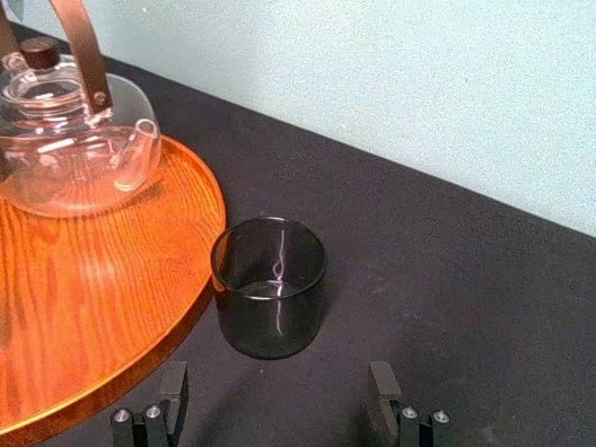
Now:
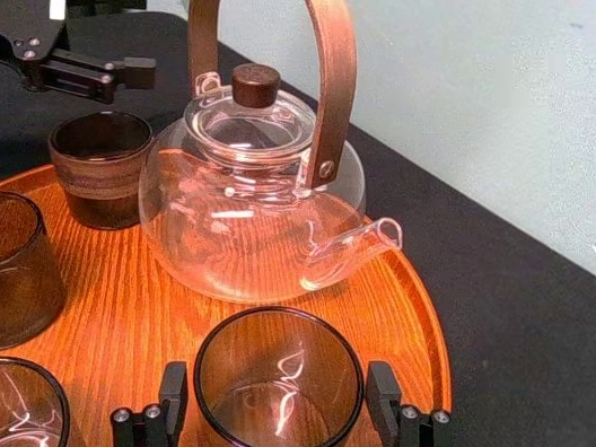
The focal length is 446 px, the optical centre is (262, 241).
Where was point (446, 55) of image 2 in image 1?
[214, 7]
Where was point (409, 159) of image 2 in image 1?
[217, 96]
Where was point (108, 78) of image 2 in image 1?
out of view
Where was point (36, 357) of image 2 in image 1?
out of view
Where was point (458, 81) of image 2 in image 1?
[228, 26]
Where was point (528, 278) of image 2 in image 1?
[299, 156]
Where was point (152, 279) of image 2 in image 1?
[11, 218]
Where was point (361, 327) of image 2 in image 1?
[174, 211]
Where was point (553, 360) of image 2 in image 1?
[309, 200]
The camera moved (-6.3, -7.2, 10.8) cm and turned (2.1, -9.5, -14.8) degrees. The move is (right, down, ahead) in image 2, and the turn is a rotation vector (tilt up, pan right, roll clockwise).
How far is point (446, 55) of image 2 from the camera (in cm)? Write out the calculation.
Match in image 1: (214, 7)
Lens distortion: small
With the camera's turn undone = (214, 7) rotated by (-2.1, 9.5, 14.8) degrees = (346, 31)
Disparity in x = 346 − 446 = -100 px
Pixels from centre = 346 − 262 = 84 px
Depth = (focal length × move right − pixels from centre × move ahead) ÷ disparity = (446 × (-6.3) − 84 × 10.8) ÷ (-100) = (-2809.8 − 907.2) ÷ (-100) = -3717 ÷ (-100) = 37.2 cm
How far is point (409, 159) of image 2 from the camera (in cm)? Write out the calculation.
Match in image 1: (217, 96)
Lens distortion: small
With the camera's turn undone = (217, 96) rotated by (-2.1, 9.5, 14.8) degrees = (327, 116)
Disparity in x = 327 − 409 = -82 px
Pixels from centre = 327 − 262 = 65 px
Depth = (focal length × move right − pixels from centre × move ahead) ÷ disparity = (446 × (-6.3) − 65 × 10.8) ÷ (-82) = (-2809.8 − 702) ÷ (-82) = -3511.8 ÷ (-82) = 42.8 cm
